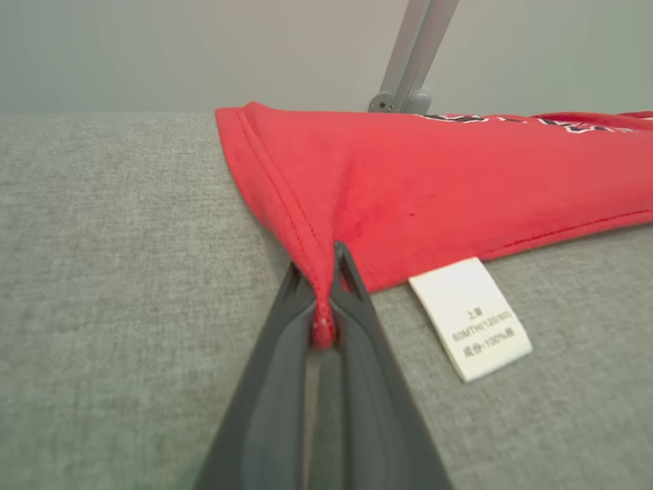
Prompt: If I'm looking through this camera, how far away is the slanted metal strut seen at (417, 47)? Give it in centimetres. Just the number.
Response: 45.2

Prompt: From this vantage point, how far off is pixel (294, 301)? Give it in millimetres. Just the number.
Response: 82

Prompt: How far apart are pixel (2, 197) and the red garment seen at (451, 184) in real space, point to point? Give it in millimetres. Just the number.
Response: 163

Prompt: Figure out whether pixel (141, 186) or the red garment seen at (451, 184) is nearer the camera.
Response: pixel (141, 186)

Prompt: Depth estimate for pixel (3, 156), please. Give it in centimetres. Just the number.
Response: 11.5

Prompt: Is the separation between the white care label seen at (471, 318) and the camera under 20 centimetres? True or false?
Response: true

